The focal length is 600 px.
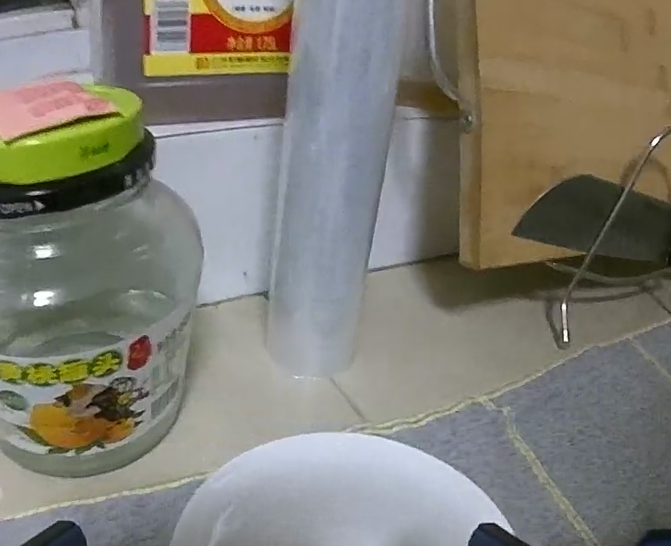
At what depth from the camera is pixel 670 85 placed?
37.7 centimetres

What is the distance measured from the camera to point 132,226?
0.20 metres

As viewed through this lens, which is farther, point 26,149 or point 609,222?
point 609,222

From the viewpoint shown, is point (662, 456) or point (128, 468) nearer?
point (128, 468)

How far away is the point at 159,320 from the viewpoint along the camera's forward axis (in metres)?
0.20

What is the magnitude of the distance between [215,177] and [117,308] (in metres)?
0.13

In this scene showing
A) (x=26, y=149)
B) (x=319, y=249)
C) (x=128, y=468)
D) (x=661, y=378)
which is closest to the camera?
(x=26, y=149)

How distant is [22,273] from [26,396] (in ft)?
0.15

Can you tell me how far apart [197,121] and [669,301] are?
1.270 feet

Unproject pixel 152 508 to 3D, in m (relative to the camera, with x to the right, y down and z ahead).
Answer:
(-0.073, 0.093, 0.217)

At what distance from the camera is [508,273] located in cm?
43.0

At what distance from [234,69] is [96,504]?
8.53 inches

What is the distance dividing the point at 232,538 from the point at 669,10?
0.45 m

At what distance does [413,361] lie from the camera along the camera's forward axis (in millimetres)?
327

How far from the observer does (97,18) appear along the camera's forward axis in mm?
299

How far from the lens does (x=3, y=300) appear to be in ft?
0.56

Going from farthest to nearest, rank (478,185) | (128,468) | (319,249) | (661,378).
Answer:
(661,378), (478,185), (319,249), (128,468)

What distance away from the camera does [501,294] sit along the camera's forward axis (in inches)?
15.88

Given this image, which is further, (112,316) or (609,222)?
(609,222)

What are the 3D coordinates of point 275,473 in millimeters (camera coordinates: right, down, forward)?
(-19, 64, 183)

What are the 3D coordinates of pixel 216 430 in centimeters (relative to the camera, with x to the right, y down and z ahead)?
(-5.4, 7.1, 26.1)

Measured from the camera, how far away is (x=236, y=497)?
0.17 m

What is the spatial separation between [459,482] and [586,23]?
0.28 meters
